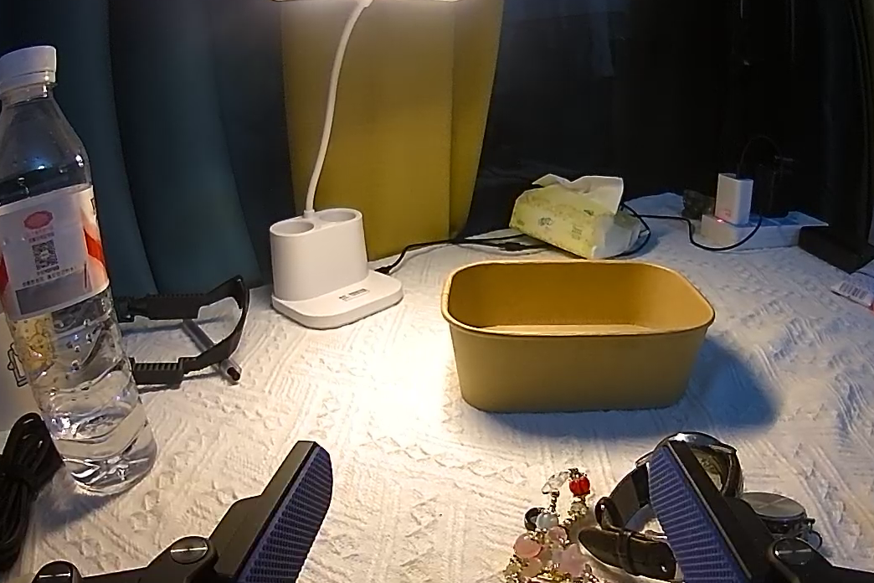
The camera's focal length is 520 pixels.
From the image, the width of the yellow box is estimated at 0.15 meters.
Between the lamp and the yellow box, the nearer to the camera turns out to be the yellow box.
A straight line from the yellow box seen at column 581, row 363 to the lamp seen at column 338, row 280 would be 0.25 meters long.
